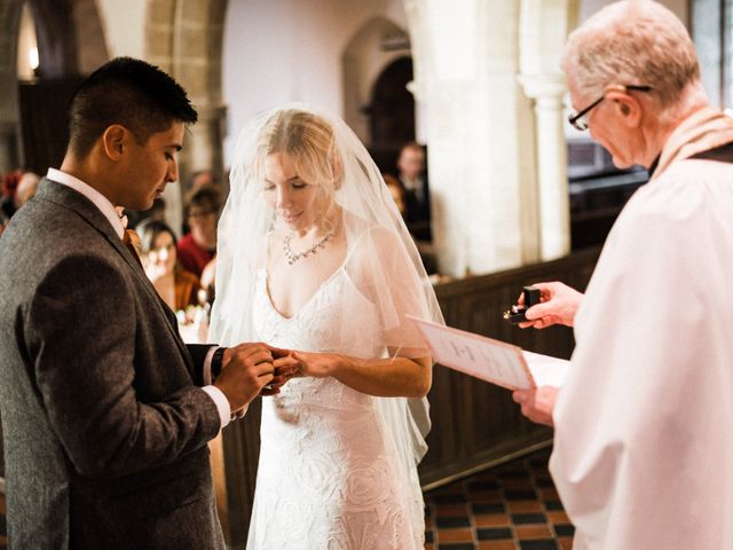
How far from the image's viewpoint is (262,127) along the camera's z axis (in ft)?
8.84

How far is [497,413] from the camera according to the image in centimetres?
582

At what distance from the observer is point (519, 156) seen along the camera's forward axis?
652 centimetres

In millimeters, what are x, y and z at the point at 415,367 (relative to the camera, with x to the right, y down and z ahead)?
(139, 264, 2668)

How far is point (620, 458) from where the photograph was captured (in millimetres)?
1800

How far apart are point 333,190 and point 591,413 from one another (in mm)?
1180

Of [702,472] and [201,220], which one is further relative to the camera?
[201,220]

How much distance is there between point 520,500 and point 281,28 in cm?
1080

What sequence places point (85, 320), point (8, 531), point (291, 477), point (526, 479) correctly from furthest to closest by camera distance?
1. point (526, 479)
2. point (291, 477)
3. point (8, 531)
4. point (85, 320)

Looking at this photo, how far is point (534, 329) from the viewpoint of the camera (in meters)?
5.92

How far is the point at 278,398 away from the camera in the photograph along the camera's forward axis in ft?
9.08

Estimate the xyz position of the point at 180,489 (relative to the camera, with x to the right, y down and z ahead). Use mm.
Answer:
(-403, 466, 2021)

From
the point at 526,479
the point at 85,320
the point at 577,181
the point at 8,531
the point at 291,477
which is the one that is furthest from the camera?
the point at 577,181

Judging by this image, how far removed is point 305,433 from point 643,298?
126cm

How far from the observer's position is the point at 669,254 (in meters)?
1.75

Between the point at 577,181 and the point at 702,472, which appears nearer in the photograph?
the point at 702,472

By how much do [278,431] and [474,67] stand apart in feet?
13.8

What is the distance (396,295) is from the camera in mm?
2656

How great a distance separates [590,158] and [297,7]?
17.3ft

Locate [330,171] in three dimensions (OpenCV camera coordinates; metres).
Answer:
(-0.10, -0.30, 2.69)

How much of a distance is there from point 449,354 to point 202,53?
601 centimetres

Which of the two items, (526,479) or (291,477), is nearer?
(291,477)

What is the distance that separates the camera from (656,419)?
1.77m
